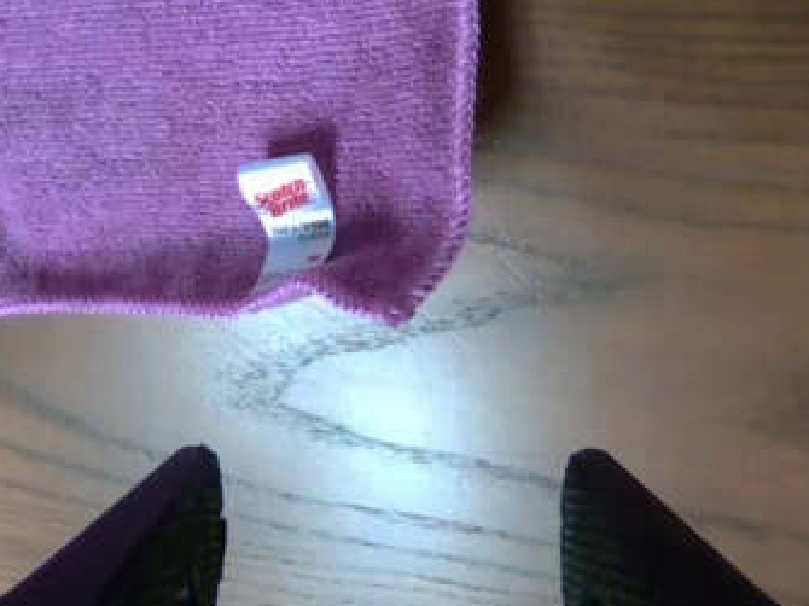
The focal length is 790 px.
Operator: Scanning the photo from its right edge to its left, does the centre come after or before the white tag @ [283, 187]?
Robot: before
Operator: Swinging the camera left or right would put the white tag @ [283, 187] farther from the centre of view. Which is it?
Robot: right
